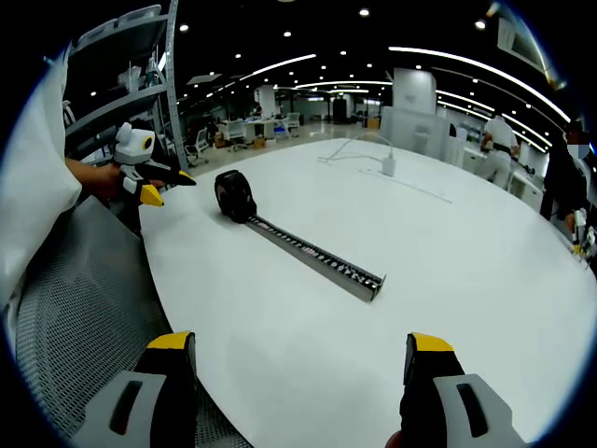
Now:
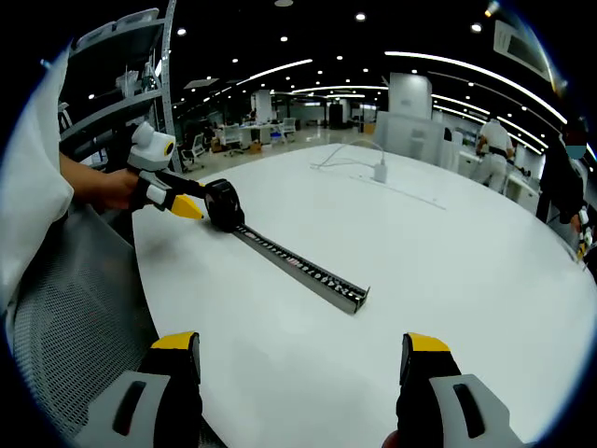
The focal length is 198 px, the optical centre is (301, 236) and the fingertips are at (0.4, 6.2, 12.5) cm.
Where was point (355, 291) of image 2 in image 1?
[372, 279]
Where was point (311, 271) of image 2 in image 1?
[327, 259]
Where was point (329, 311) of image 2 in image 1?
[345, 299]
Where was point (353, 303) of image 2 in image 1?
[369, 291]
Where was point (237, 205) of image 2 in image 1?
[249, 196]
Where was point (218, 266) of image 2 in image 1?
[230, 256]
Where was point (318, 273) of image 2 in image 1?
[334, 262]
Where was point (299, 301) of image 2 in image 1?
[316, 289]
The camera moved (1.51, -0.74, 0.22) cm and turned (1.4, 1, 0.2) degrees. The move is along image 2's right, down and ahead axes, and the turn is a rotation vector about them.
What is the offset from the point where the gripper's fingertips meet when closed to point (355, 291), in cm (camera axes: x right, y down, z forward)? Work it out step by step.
Same point in image 1: (372, 279)
Lens distortion: small
With the camera's turn undone = (372, 279) rotated by (-1.4, -1, -0.2) degrees = (369, 284)
Shift in x = 369 - 355 = 14 px
Pixels from centre = 369 - 301 = 68 px
Depth = (focal length · move right - pixels from centre · move ahead) / shift = (198 · 1.51 - 68 · 0.22) / 14 = (298.98 - 14.96) / 14 = 284.02 / 14 = 20.3 cm
Right of the camera ≈ 5.9 cm
Down from the camera ≈ 6.0 cm
Offset = (right, down, depth) - fingertips = (5.9, 6.0, 20.3) - (0.4, 6.2, 12.5) = (5.5, -0.2, 7.8) cm
Between the fingers? no
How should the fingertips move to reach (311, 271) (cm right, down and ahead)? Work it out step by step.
Same point in image 1: (327, 259)
Lens distortion: small
With the camera's turn undone = (327, 259) rotated by (-1.4, -1, -0.2) degrees = (324, 264)
Shift in x = 324 - 311 = 13 px
Pixels from centre = 324 - 301 = 23 px
Depth = (focal length · move right - pixels from centre · move ahead) / shift = (198 · 1.51 - 23 · 0.22) / 13 = (298.98 - 5.06) / 13 = 293.92 / 13 = 22.6 cm
Right of the camera = (x - centre x) · depth / focal length = (311 - 301) · 22.6 / 198 = 1.1 cm
Down from the camera = (y - centre y) · depth / focal length = (271 - 236) · 22.6 / 198 = 4.0 cm
Offset = (right, down, depth) - fingertips = (1.1, 4.0, 22.6) - (0.4, 6.2, 12.5) = (0.7, -2.2, 10.1) cm
Between the fingers? no
